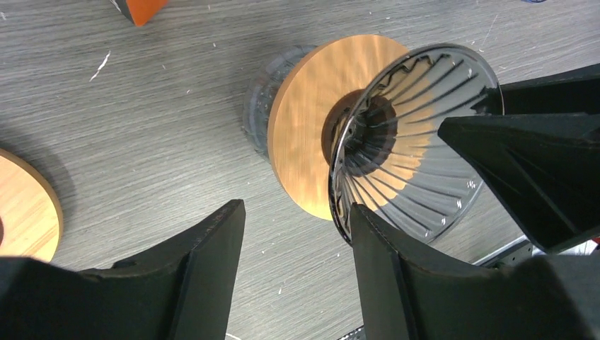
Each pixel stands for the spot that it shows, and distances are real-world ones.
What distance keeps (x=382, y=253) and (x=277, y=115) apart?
10.6cm

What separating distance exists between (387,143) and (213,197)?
0.16 meters

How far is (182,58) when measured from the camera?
0.24 metres

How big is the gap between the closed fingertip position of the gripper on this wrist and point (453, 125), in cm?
9.4

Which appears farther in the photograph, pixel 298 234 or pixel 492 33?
pixel 492 33

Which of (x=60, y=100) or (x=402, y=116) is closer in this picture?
(x=402, y=116)

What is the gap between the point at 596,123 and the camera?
11.1cm

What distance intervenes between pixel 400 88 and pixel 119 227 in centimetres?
24.2

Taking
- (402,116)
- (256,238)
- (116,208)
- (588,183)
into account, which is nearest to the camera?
(588,183)

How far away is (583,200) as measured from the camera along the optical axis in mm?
126

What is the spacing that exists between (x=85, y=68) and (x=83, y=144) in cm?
5.5

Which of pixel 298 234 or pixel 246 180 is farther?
pixel 298 234

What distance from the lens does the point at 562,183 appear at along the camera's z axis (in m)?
0.13

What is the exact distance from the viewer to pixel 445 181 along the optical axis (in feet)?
0.61

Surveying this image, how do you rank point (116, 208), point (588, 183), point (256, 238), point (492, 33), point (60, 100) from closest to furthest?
point (588, 183), point (60, 100), point (116, 208), point (256, 238), point (492, 33)

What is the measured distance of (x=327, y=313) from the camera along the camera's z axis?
382 millimetres

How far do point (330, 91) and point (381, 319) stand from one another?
0.13 m

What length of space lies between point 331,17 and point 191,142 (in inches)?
6.61

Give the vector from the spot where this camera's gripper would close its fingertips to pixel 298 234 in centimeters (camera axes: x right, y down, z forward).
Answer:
(0.1, 5.0, 18.0)

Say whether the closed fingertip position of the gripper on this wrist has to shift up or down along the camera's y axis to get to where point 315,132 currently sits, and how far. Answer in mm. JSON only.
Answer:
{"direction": "up", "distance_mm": 41}

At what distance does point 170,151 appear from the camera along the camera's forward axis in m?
0.25

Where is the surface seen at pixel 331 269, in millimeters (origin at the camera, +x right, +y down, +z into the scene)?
(38, 116, 363)

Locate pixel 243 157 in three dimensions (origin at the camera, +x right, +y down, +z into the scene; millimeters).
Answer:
(-52, -13, 280)

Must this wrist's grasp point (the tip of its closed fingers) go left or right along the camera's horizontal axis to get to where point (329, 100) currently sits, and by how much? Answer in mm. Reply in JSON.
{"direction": "right", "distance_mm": 20}

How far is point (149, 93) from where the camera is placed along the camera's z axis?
235 mm

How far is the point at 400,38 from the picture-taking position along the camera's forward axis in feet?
1.02

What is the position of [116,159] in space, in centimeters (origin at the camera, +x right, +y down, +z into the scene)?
(-14.4, -1.0, 23.9)
